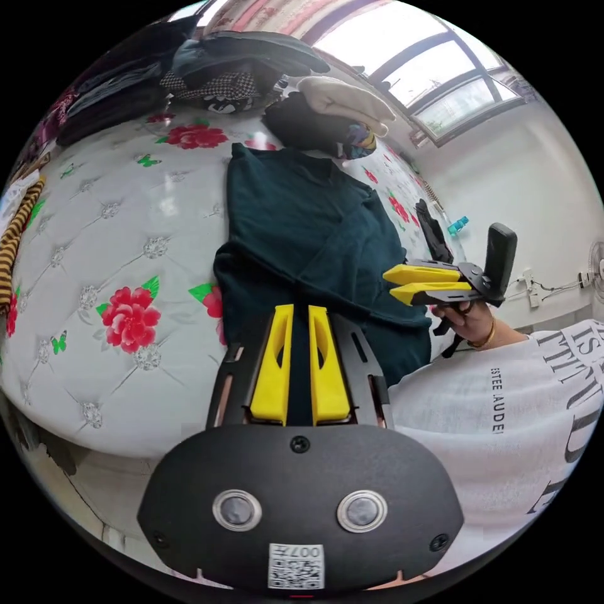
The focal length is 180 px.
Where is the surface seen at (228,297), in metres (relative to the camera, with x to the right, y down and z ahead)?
(-0.094, -0.011, 0.211)

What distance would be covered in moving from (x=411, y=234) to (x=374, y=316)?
0.53 m

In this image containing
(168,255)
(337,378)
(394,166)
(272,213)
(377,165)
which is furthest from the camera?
(394,166)

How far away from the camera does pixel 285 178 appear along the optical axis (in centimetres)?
32.2

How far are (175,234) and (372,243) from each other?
1.331 ft

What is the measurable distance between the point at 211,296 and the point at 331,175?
1.487 ft

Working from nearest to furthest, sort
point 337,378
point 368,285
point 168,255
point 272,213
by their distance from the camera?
point 337,378
point 168,255
point 272,213
point 368,285

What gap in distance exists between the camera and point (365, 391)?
0.223 feet

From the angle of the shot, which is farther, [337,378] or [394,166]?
[394,166]

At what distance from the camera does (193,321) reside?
7.68 inches

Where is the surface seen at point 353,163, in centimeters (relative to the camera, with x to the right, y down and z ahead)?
(20.2, -57.9, 56.1)

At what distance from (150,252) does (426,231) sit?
3.566 feet

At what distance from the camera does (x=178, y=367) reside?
0.560 ft

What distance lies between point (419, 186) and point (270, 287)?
73.08 inches

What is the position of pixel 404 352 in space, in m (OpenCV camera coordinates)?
(0.235, 0.107, 0.369)

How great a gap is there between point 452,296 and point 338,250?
0.22 m

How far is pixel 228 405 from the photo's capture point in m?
0.06

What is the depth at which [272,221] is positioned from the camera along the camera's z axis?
10.69 inches

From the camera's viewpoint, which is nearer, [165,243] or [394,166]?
[165,243]

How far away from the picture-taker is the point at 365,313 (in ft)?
1.04

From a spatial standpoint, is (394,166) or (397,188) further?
(394,166)

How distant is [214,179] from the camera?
25.2cm

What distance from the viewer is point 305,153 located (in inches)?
16.04
